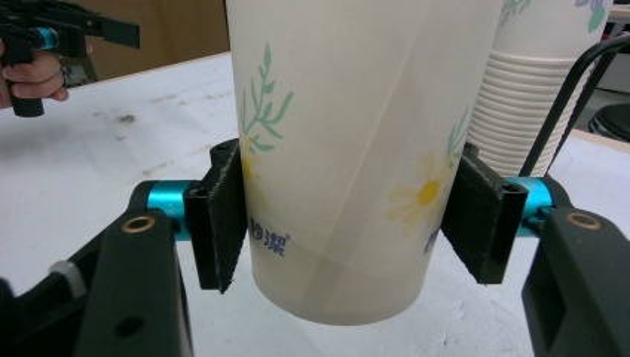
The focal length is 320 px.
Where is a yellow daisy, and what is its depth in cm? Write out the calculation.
Position in the image: (421, 198)
Opposite edges: (401, 222), (451, 169)
Size in the image = sqrt((451 - 401)**2 + (222 - 169)**2) = 73 px
Physical size ~ 1.6 cm
Distance = focal length * physical size / size in the image = 320 * 1.6 / 73 = 7.0 cm
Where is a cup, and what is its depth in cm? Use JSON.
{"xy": [357, 81], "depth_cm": 5.5}
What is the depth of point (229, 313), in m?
0.188
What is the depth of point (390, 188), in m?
0.062
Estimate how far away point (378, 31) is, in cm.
5.1
